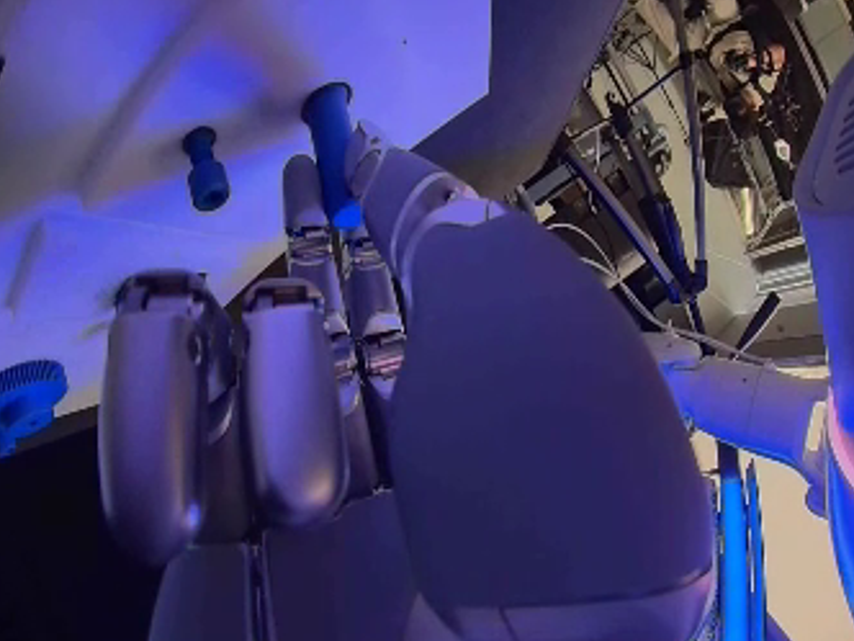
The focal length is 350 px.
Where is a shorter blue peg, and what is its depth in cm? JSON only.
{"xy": [207, 163], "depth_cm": 9.6}
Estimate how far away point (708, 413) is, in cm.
36.8
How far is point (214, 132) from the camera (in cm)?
10.2
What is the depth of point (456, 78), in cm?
18.9
